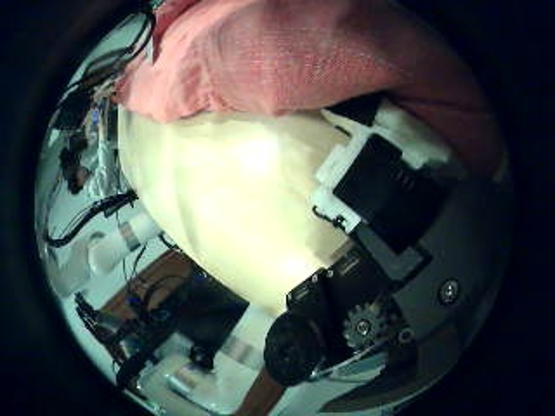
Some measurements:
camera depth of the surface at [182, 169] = 13.2 centimetres.
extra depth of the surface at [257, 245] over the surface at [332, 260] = 3.0 centimetres.
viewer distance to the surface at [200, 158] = 11.3 centimetres.
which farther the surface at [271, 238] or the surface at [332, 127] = The surface at [271, 238].
